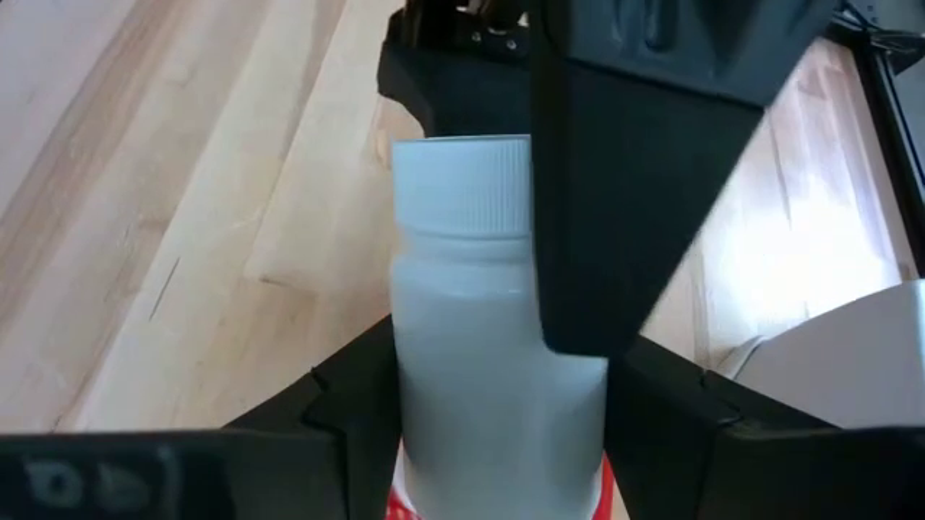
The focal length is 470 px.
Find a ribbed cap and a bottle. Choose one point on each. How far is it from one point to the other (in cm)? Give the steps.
Ribbed cap: pixel (460, 175), depth: about 7.5 cm
Bottle: pixel (502, 399), depth: about 8.2 cm
Offset in the image plane: about 3.8 cm
Depth offset = 8.2 - 7.5 = 0.7 cm
Total distance = sqrt(offset in the image plane^2 + depth offset^2) = sqrt(3.8^2 + 0.7^2) = 3.9 cm
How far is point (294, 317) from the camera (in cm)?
26.0
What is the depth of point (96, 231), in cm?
24.9
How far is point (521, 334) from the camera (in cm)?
7.8
